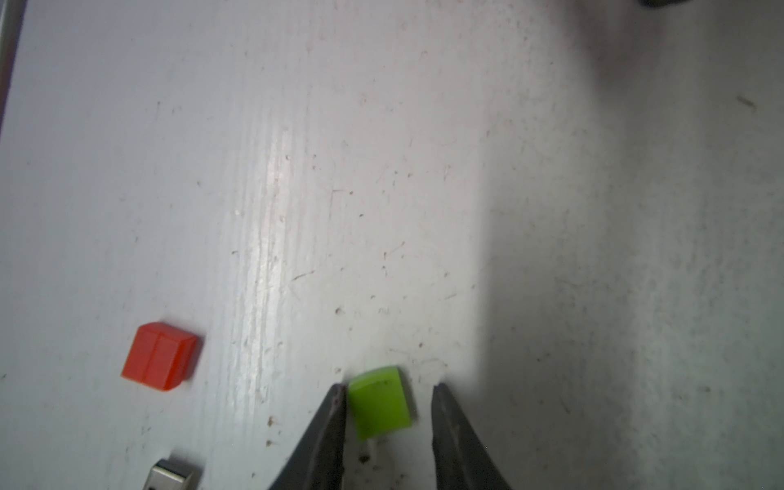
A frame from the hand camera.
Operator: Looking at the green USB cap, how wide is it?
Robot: 19 mm
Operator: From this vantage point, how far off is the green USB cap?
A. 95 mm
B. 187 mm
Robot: A
